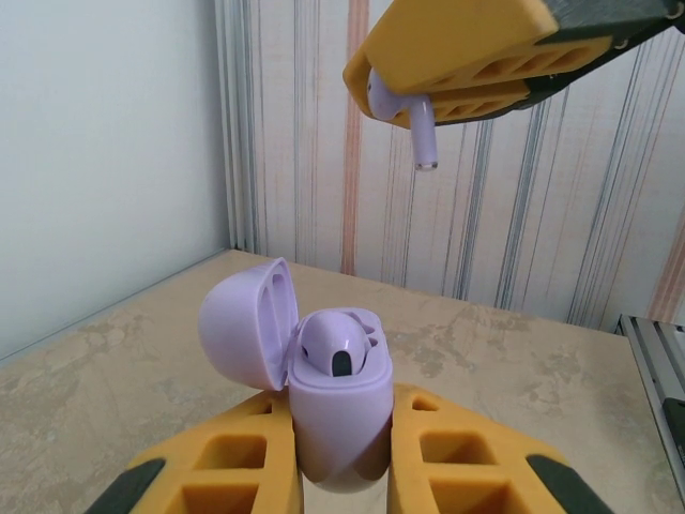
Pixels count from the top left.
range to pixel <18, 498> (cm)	34.3
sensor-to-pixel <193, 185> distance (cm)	85.7
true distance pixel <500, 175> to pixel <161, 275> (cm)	65.9
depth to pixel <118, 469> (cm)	37.1
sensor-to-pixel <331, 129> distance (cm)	76.7
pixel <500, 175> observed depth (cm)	66.9
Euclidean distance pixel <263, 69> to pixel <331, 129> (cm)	17.5
